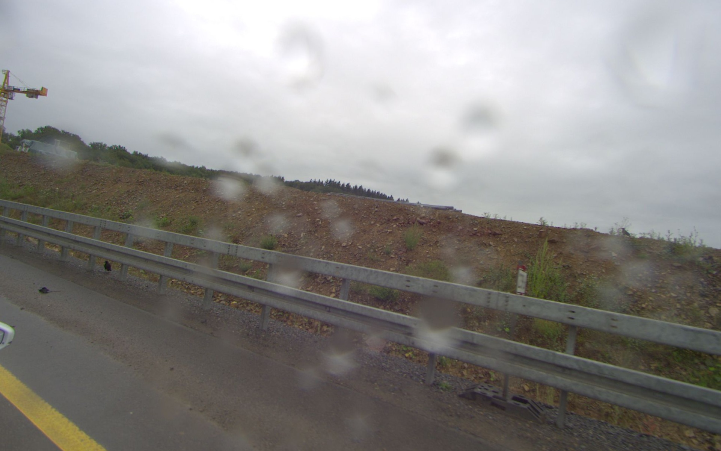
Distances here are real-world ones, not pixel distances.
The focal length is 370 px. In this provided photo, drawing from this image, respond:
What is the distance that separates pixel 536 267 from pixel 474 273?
64.2 inches

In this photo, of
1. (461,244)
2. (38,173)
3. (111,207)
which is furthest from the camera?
(38,173)

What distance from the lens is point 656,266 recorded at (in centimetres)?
931

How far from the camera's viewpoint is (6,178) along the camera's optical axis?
25871mm

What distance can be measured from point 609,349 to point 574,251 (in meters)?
3.73

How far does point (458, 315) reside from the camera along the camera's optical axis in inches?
358

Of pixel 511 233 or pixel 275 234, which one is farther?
pixel 275 234

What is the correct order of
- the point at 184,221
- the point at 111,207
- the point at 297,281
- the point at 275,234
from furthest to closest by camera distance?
the point at 111,207 > the point at 184,221 > the point at 275,234 > the point at 297,281

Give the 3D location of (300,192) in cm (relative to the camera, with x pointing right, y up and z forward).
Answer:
(-292, 201, 1775)

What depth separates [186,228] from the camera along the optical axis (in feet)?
52.1

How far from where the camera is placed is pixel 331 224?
557 inches

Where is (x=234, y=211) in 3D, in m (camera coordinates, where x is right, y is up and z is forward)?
(-5.76, 1.04, 16.75)

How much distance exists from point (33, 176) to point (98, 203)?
42.6 feet

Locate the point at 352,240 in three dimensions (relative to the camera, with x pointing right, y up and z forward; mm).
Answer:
(-350, -156, 12895)

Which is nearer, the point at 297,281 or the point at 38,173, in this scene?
the point at 297,281

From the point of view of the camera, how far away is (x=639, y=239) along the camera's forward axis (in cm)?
1027

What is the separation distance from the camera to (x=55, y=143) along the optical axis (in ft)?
171

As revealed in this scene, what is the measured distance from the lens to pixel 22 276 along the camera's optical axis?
6.60 m

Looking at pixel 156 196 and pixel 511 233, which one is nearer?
pixel 511 233

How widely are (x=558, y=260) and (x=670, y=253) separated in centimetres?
265

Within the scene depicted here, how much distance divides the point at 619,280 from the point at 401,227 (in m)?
6.49

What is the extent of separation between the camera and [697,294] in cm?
840

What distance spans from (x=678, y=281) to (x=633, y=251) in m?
1.41
